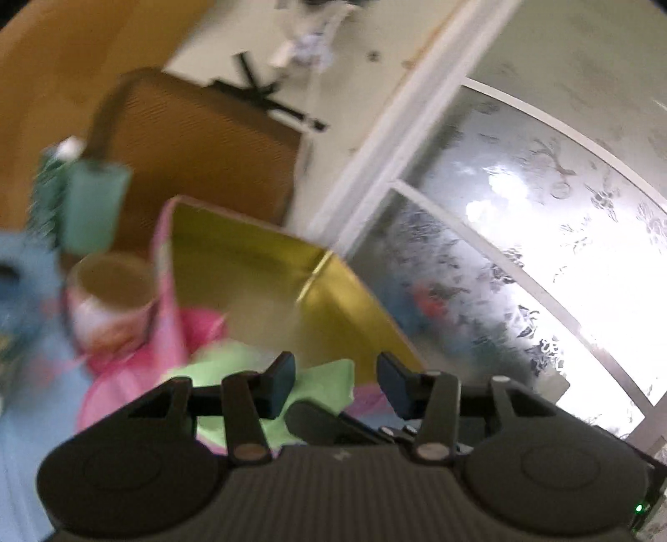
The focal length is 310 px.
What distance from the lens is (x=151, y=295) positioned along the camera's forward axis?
239 millimetres

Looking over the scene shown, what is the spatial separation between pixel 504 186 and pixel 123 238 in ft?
2.065

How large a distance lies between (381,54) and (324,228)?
392 mm

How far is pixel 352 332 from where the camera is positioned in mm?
502

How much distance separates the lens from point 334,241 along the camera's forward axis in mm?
692

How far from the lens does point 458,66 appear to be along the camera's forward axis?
0.513 metres

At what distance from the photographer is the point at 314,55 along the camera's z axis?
34.3cm

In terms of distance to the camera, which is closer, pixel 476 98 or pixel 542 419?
pixel 542 419

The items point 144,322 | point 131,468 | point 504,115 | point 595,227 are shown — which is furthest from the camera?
point 504,115

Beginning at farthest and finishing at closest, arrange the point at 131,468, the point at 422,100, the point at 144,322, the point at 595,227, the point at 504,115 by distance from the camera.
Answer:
the point at 422,100
the point at 504,115
the point at 595,227
the point at 144,322
the point at 131,468

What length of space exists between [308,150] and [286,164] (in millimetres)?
72

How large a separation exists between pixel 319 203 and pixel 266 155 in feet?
0.678

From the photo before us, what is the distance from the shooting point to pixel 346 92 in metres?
0.501

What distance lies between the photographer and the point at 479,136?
508mm

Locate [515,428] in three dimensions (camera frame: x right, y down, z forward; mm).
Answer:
(42, 34, 61)

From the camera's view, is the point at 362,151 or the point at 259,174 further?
the point at 362,151

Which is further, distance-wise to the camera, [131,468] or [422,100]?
[422,100]

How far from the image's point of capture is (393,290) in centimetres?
61.4

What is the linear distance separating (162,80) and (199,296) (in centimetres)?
29.7

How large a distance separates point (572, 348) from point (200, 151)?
25.57 inches

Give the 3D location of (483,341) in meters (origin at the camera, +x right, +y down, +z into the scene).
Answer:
(0.251, 0.092, 0.498)

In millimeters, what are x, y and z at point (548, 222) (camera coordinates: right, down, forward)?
(351, -112, 429)

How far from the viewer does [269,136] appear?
0.442 meters
